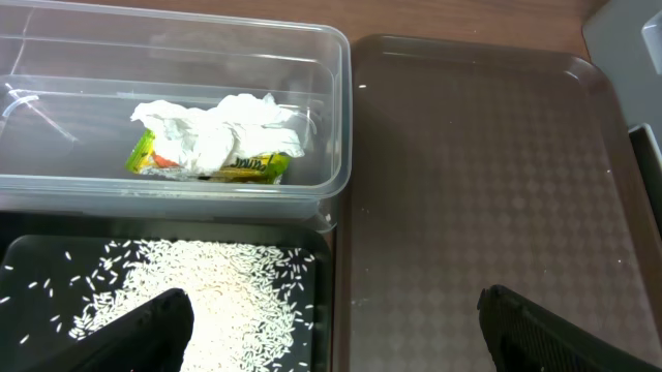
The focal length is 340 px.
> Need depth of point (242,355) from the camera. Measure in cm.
Roughly 25.4 centimetres from the viewpoint.
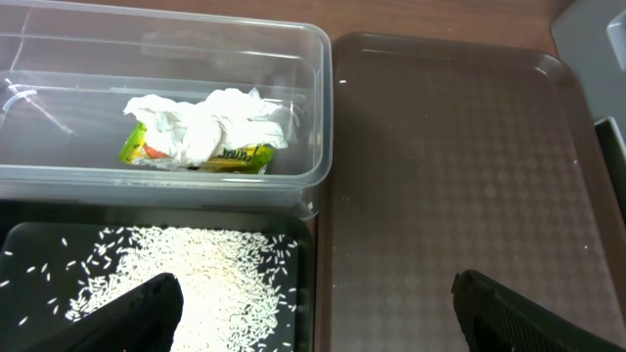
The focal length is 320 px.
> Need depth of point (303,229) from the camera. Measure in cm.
Roughly 28.5 centimetres from the viewpoint.
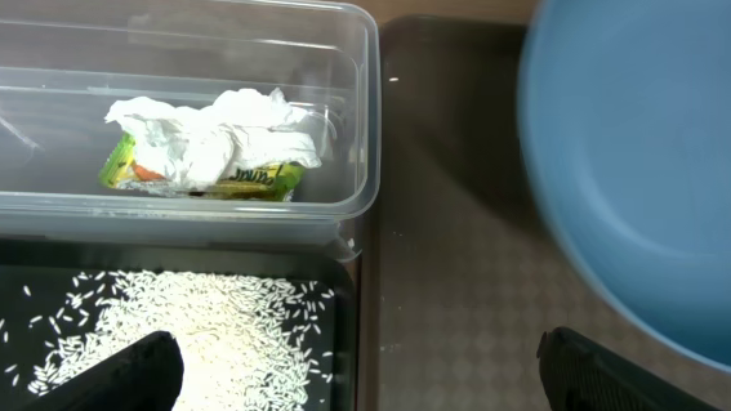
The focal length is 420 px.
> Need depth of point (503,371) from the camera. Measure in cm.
Roughly 28.1 centimetres from the viewpoint.
